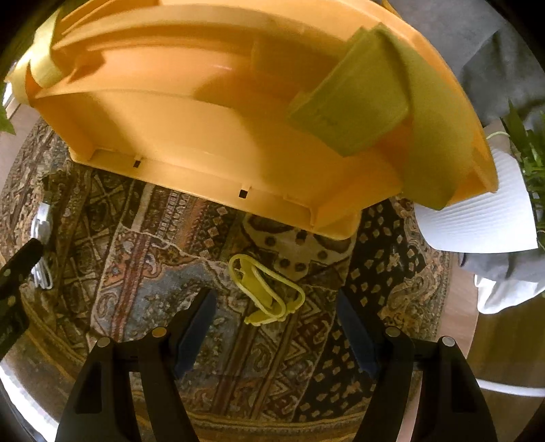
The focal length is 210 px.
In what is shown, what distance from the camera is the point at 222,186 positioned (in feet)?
0.497

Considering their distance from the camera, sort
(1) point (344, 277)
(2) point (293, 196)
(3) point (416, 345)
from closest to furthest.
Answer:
1. (3) point (416, 345)
2. (2) point (293, 196)
3. (1) point (344, 277)

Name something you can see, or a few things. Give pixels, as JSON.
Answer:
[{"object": "yellow band", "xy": [266, 290]}, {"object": "green plant", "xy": [534, 154]}]

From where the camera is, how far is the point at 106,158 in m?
0.130

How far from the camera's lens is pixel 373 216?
199 mm

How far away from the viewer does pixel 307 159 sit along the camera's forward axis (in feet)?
0.330

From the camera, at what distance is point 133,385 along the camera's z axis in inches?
4.54

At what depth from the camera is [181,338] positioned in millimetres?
70

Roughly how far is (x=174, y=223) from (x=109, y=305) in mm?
94

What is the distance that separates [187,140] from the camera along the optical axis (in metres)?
0.107

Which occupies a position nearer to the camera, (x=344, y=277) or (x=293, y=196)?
(x=293, y=196)

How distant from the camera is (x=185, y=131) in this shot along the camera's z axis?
0.097 m

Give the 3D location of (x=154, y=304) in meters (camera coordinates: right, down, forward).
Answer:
(-0.095, 0.056, 0.138)

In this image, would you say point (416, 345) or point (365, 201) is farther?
point (365, 201)

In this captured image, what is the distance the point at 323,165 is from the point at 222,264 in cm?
10.4

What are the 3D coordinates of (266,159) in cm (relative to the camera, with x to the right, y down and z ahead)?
(-0.5, -4.1, 11.2)

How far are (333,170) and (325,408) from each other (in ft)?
0.712

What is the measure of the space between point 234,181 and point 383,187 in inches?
4.18
